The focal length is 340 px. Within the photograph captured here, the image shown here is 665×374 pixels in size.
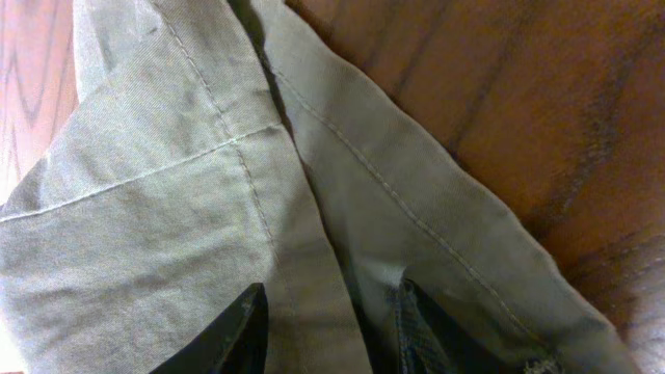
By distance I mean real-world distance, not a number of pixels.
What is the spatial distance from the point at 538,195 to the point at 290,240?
0.066 meters

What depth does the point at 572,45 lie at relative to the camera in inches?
2.46

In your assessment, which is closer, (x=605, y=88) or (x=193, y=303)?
(x=605, y=88)

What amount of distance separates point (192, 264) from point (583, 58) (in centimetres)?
12.0

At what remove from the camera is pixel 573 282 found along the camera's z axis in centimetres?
7.1

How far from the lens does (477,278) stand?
81 mm

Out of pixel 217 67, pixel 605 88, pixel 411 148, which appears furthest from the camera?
pixel 217 67

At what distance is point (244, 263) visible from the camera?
0.108 meters

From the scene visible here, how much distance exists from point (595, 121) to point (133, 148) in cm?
13.8

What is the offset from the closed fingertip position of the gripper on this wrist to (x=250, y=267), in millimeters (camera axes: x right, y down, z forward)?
(-25, -9, 13)

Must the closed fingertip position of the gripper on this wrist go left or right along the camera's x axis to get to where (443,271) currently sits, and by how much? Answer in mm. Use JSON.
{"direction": "right", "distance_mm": 29}

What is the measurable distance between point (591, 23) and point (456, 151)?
0.033m

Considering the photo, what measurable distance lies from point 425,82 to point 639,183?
46 mm

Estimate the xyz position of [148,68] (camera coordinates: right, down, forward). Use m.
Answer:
(-0.064, -0.041, 0.117)

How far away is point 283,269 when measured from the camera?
4.06 inches

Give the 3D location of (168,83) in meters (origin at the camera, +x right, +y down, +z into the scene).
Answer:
(-0.055, -0.035, 0.114)

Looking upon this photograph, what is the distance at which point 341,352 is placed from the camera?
0.320 feet

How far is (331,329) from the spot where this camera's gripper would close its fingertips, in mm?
9

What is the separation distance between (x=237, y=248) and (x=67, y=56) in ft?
0.557

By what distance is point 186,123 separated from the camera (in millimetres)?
113

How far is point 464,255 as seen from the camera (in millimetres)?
82

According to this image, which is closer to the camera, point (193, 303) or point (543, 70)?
point (543, 70)

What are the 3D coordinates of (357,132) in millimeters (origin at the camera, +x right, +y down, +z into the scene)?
(8, -14, 92)

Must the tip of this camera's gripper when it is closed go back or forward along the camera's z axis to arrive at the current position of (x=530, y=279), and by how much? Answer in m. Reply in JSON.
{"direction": "back", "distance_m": 0.021}

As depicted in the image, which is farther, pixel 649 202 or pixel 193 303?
pixel 193 303

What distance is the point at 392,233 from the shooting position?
9.2cm

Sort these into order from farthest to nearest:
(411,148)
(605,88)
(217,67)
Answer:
(217,67)
(411,148)
(605,88)
